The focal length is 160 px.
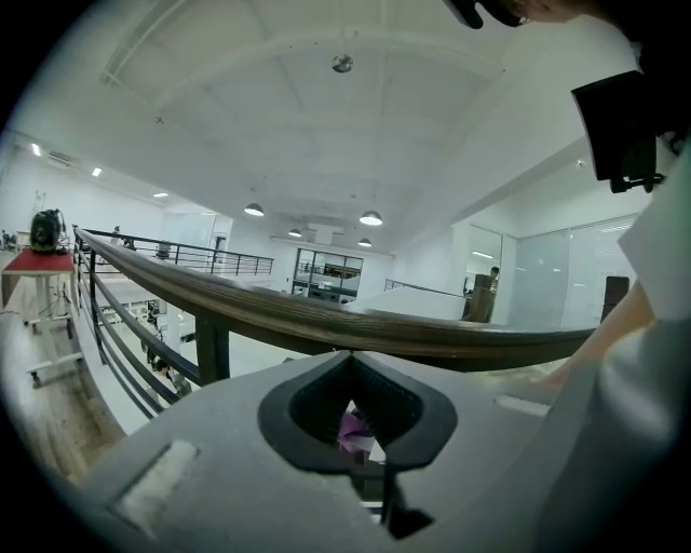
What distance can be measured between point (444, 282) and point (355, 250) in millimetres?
4817

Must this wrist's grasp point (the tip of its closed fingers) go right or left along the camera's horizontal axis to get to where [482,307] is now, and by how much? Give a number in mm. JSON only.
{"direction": "right", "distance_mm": 1448}

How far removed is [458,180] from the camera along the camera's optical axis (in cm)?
195.9

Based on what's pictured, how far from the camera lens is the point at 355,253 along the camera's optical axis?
7365 mm

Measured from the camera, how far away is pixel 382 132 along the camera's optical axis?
7.734 feet

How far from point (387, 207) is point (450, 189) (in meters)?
3.030

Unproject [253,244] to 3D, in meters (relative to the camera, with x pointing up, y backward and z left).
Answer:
(1.152, -6.225, 3.949)

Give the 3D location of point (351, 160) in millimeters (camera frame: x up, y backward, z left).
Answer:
(2521, -3258, -85)

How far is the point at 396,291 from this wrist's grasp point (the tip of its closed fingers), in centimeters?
167.0

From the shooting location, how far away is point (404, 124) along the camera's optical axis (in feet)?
6.857

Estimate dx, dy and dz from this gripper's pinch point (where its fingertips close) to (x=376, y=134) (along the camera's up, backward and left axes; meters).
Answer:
(2.571, -2.326, -0.514)

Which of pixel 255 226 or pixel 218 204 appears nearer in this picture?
pixel 218 204

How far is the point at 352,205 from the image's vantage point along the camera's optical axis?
5.415m

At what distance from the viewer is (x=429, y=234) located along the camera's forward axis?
3.399 meters

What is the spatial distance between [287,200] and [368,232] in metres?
3.537

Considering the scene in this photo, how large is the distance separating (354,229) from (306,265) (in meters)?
3.091

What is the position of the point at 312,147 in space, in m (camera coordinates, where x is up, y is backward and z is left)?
(2.689, -2.973, 0.755)

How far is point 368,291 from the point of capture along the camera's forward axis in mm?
7555

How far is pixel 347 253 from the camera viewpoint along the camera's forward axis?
7427mm

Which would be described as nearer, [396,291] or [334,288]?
[396,291]

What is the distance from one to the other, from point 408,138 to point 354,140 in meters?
1.027

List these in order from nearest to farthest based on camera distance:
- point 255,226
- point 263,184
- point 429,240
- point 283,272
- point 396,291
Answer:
1. point 396,291
2. point 429,240
3. point 263,184
4. point 255,226
5. point 283,272

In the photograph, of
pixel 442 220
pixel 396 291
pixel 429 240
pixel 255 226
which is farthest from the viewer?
pixel 255 226

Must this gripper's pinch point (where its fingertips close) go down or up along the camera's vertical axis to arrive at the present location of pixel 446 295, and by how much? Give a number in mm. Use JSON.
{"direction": "down", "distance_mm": 206}

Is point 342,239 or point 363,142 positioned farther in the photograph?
point 342,239

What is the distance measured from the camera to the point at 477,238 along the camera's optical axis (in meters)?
2.641

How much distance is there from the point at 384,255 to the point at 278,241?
5.215 m
